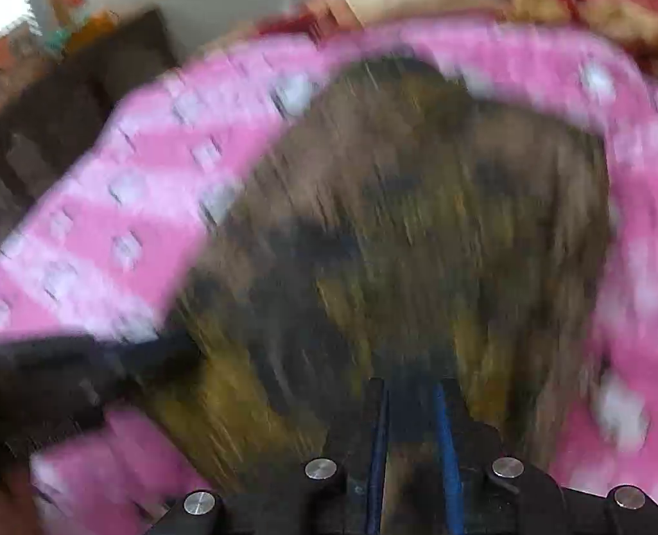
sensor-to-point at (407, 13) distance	37.7 cm
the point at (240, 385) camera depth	14.5 cm
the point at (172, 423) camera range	17.6 cm
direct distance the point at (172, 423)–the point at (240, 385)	6.2 cm
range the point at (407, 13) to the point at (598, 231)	34.8 cm
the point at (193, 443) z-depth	16.9 cm
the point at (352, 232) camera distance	15.7 cm
